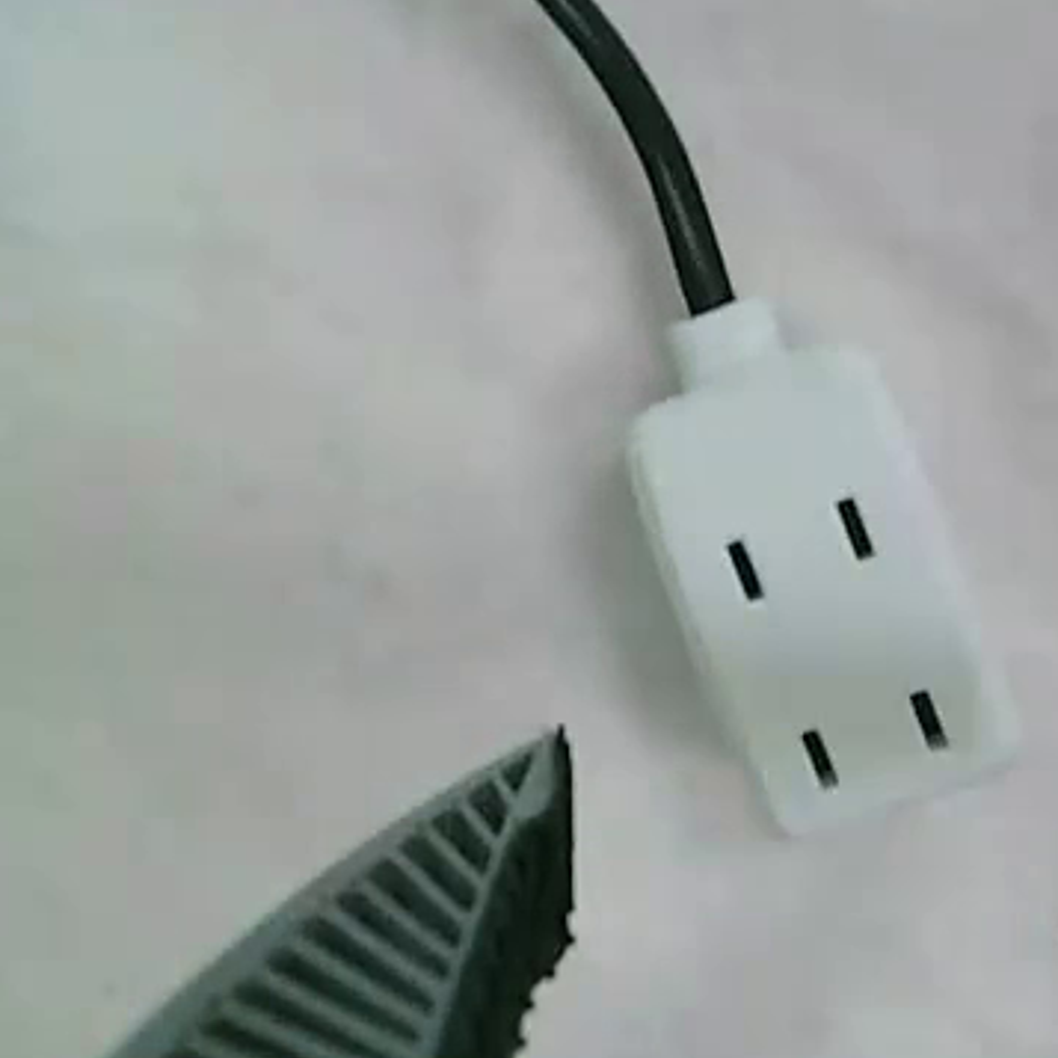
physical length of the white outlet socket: 6 cm
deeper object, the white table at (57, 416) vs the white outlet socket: The white table
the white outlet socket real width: 3 cm
